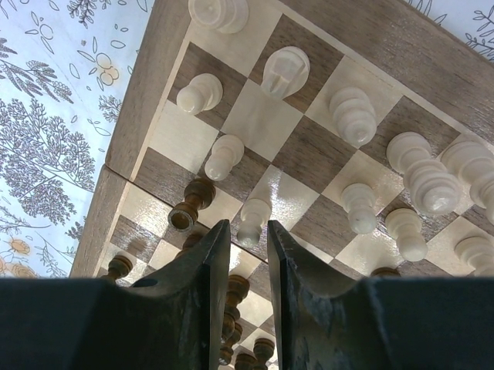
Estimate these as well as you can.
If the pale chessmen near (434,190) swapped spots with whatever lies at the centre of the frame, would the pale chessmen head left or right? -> Left.
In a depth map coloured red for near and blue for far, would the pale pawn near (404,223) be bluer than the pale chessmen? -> Yes.
